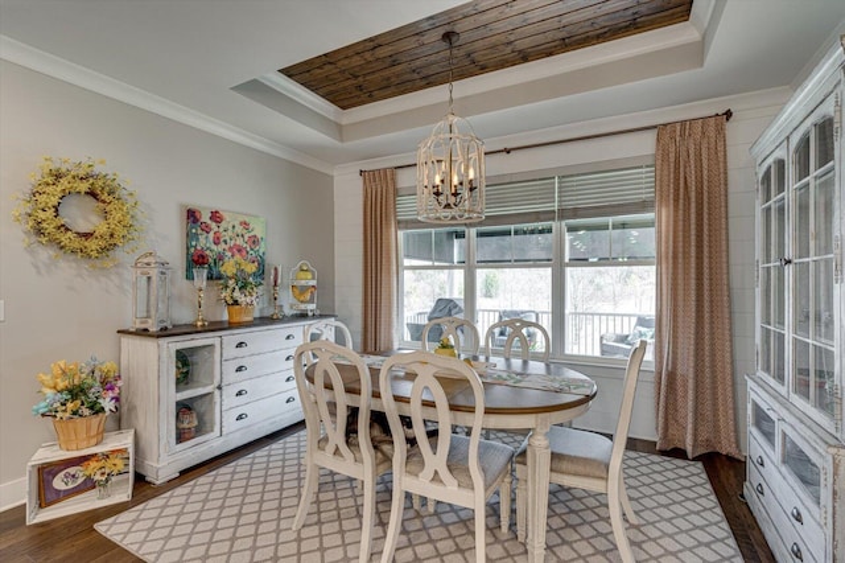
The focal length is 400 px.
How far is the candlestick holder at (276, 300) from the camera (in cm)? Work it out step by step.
Opposite edges: (277, 285), (276, 319)
Actual size: about 33.0 cm
Apparent size = sqrt((277 - 276)^2 + (319 - 285)^2) = 34 px
Distance = focal length * actual size / apparent size = 400 * 33.0 / 34 = 388.2 cm
